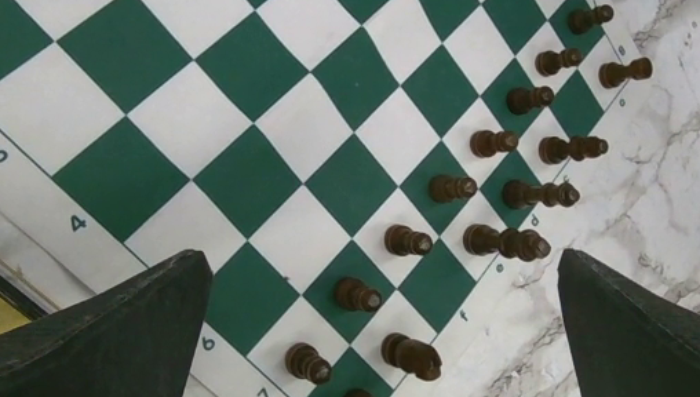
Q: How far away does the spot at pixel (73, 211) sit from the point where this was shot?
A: around 245 millimetres
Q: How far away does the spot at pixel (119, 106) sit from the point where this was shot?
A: around 252 millimetres
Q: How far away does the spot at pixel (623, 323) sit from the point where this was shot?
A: around 101 millimetres
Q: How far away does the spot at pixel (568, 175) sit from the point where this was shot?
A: around 362 millimetres
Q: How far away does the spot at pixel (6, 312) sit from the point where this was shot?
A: around 234 millimetres
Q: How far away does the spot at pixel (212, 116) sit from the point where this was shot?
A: around 268 millimetres
